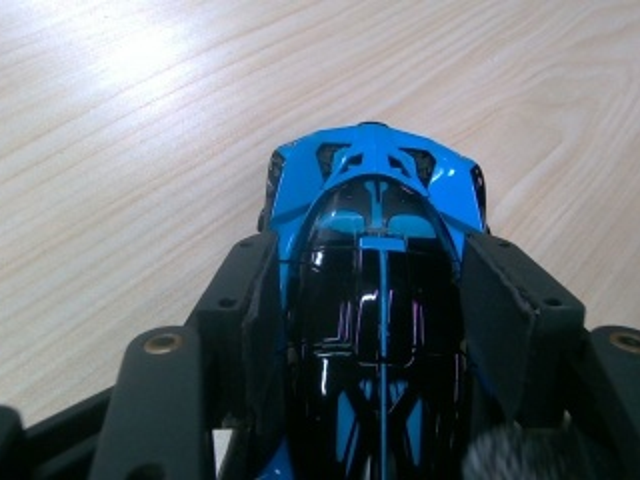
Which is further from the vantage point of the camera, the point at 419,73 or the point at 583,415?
the point at 419,73

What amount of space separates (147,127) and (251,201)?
0.055m

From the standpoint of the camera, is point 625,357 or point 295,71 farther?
point 295,71

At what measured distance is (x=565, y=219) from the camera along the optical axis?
6.18 inches

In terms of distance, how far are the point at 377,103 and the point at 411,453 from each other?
144 millimetres

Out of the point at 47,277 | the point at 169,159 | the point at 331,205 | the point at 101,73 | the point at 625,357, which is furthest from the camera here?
the point at 101,73

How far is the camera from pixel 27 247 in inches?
5.61

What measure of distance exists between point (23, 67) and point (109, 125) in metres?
0.054

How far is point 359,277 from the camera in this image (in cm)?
9.0

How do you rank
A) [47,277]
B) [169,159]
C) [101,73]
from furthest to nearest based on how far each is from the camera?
[101,73] > [169,159] > [47,277]

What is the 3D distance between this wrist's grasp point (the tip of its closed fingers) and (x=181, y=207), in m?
0.075

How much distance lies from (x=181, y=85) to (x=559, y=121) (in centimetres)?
16.2

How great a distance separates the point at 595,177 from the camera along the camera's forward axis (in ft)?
0.551

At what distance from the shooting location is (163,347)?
0.065 meters

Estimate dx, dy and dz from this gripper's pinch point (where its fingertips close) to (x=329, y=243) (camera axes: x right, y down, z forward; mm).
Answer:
(-10, -7, -16)

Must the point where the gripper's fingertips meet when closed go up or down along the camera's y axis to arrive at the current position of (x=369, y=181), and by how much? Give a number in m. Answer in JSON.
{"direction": "up", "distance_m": 0.024}

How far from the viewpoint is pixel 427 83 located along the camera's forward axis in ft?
0.628

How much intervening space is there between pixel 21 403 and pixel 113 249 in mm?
50

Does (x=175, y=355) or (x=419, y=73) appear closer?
(x=175, y=355)

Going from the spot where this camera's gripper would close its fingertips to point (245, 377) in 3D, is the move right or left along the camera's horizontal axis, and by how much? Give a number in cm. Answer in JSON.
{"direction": "left", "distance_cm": 2.4}

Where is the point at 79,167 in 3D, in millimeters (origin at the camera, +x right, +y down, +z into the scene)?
(-88, -27, 160)

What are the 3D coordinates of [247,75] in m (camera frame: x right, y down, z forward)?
(-0.032, -0.072, 0.189)

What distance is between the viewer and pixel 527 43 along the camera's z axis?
8.24 inches

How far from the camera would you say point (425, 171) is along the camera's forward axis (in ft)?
0.413

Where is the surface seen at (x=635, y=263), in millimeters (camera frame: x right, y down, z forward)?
(111, 8, 149)

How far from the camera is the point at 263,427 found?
8.0 cm

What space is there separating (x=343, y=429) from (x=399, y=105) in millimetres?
143
